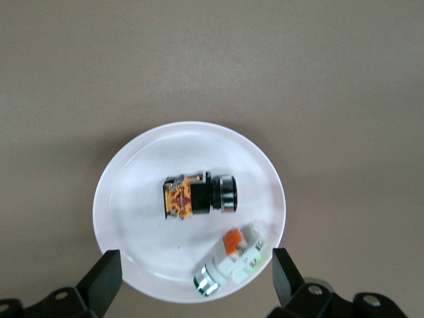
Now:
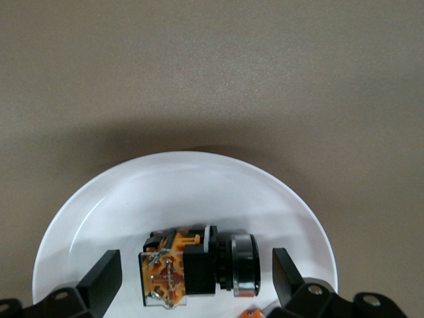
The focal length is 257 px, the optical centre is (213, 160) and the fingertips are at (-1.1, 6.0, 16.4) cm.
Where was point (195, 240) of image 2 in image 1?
[197, 179]
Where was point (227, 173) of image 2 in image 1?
[218, 138]
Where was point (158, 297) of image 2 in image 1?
[174, 212]
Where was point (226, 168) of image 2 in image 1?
[218, 134]
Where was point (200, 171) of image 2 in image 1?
[200, 136]
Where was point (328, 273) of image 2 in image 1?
[280, 210]
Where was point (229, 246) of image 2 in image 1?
[218, 182]
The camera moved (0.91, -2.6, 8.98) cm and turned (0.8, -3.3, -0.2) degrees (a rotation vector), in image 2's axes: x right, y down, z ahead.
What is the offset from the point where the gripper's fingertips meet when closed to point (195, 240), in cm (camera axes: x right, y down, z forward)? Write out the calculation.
Same point in image 1: (197, 179)
Lens distortion: small
With the camera's turn undone = (197, 179) rotated by (-0.8, 3.3, 0.2) degrees = (212, 183)
Parallax in y = 183 - 240 = -57 px
Pixels from centre = 183 - 160 = 23 px
Depth = (focal length · move down - pixels from centre · move ahead) / parallax = (257 · (-2.6) - 23 · 8.98) / (-57) = (-668.2 - 206.54) / (-57) = -874.74 / (-57) = 15.3 cm
Right of the camera = (x - centre x) · depth / focal length = (195 - 213) · 15.3 / 257 = -1.1 cm
Down from the camera = (y - centre y) · depth / focal length = (240 - 160) · 15.3 / 257 = 4.8 cm
Offset = (right, down, depth) - fingertips = (-1.1, 4.8, 15.3) - (-1.1, 6.0, 16.4) = (0.0, -1.2, -1.1) cm
Is that point where the fingertips would close? maybe
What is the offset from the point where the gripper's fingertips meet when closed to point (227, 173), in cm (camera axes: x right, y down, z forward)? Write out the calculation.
Same point in image 1: (218, 138)
Lens distortion: small
With the camera's turn undone = (218, 138) rotated by (-0.8, 3.3, 0.2) degrees = (233, 142)
Parallax in y = 142 - 173 = -31 px
Pixels from centre = 142 - 160 = -18 px
Depth = (focal length · move down - pixels from centre · move ahead) / parallax = (257 · (-2.6) - (-18) · 8.98) / (-31) = (-668.2 - (-161.64)) / (-31) = -506.56 / (-31) = 16.3 cm
Right of the camera = (x - centre x) · depth / focal length = (227 - 213) · 16.3 / 257 = 0.9 cm
Down from the camera = (y - centre y) · depth / focal length = (173 - 160) · 16.3 / 257 = 0.8 cm
Offset = (right, down, depth) - fingertips = (0.9, 0.8, 16.3) - (-1.1, 6.0, 16.4) = (2.0, -5.2, -0.1) cm
Is that point where the fingertips would close? no
